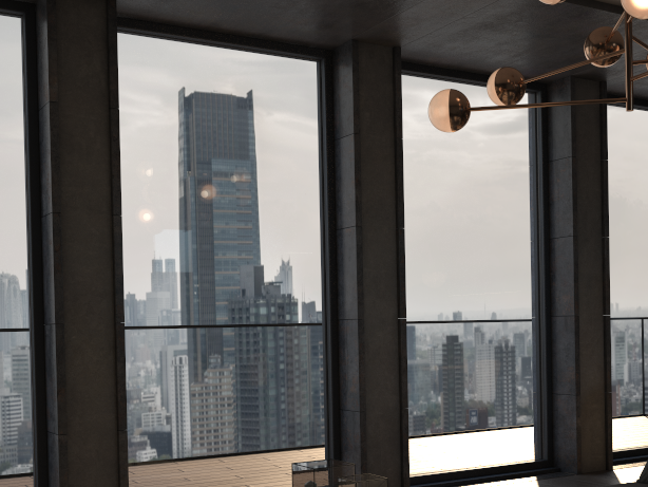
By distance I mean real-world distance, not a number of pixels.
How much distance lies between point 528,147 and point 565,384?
6.04 ft

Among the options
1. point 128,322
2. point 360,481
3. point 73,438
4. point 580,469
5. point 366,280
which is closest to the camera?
point 360,481

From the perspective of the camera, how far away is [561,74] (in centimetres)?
708

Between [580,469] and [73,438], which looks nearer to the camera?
[73,438]

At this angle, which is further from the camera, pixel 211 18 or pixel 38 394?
pixel 211 18

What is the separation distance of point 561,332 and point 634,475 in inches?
47.3

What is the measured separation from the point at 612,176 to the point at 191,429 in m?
4.10

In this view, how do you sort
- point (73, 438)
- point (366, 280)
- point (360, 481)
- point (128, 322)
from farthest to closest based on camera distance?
point (366, 280) > point (128, 322) > point (73, 438) > point (360, 481)

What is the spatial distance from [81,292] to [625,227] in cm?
459

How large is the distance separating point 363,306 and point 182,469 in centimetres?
154

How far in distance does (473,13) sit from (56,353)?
312 cm

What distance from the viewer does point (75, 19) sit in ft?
17.5

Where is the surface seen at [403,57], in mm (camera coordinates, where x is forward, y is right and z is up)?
(6601, 555, 1274)

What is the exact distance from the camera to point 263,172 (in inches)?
240

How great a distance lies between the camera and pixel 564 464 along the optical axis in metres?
6.96

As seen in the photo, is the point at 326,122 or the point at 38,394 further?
the point at 326,122

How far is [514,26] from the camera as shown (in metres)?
5.96

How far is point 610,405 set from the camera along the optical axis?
705 centimetres

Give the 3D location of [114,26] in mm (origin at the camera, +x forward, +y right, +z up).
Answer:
(5409, -1163, 1194)

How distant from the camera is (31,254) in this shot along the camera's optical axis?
5.32 m

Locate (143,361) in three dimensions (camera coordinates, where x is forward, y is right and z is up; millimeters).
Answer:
(5602, -1086, -712)

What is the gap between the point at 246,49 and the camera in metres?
6.13

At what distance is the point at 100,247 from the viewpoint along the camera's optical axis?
527cm
